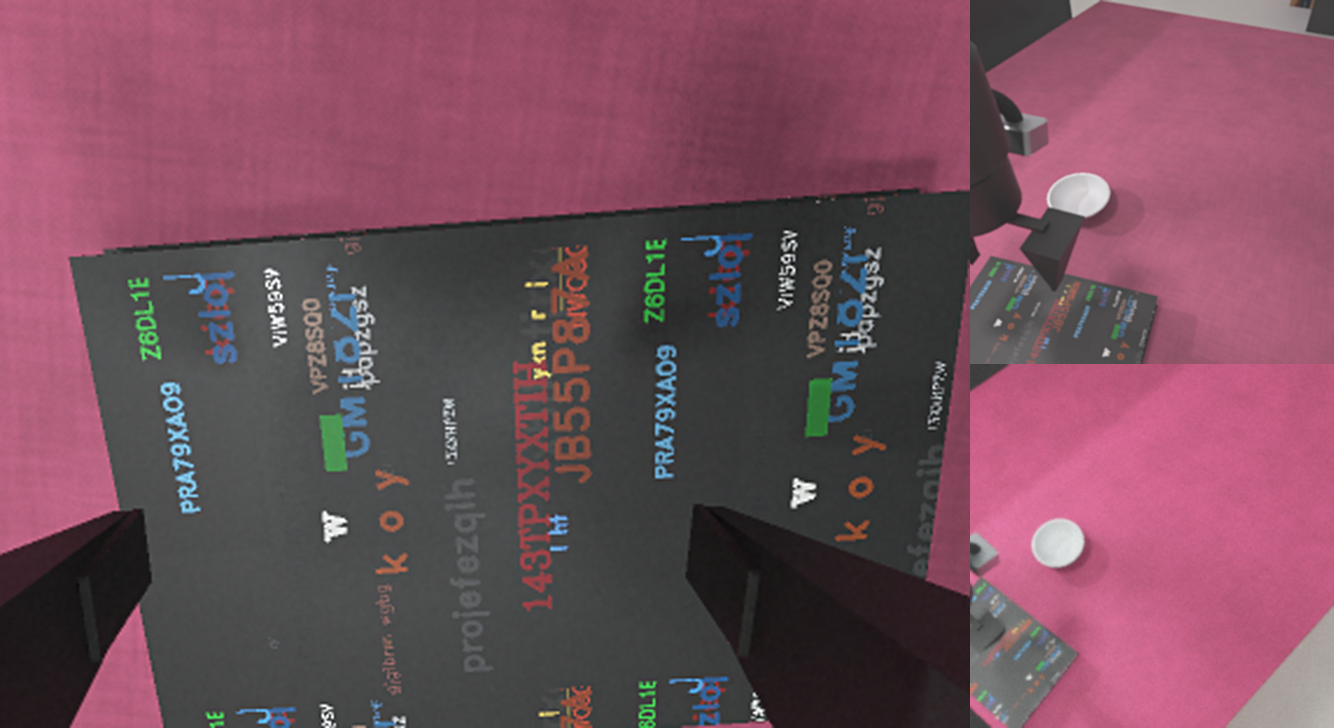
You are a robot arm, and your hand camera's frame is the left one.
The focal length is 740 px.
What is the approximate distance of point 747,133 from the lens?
0.191m

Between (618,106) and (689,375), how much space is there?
0.067 metres

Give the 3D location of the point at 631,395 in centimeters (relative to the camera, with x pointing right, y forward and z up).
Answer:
(3.4, 18.2, -0.8)

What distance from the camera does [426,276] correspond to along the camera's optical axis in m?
0.170

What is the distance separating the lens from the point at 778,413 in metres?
0.187

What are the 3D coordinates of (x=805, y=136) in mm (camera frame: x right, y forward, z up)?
(77, 192, 55)

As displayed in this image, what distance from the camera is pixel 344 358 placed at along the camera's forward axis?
17.2 centimetres

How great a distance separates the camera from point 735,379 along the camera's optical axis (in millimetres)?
183

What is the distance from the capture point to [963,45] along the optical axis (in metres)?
0.191

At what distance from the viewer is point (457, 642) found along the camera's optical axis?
0.194m

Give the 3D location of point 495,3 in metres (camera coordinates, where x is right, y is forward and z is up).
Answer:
(0.002, 0.177, 0.083)

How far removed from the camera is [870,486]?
19.4cm

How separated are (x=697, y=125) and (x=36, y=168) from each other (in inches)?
6.36

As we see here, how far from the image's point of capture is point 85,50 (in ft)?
0.555
